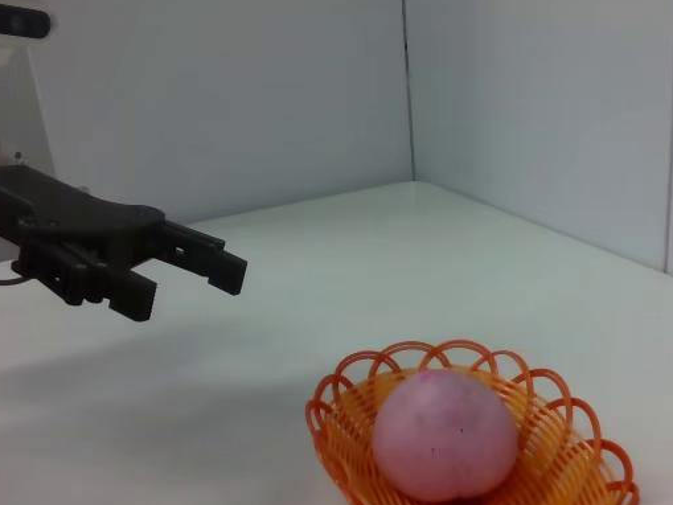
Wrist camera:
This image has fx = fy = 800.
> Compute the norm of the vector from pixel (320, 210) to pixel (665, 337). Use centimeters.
43.1 cm
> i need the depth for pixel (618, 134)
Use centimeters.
62.8 cm
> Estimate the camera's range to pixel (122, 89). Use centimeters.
81.0 cm
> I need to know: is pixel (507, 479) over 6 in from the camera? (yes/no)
yes
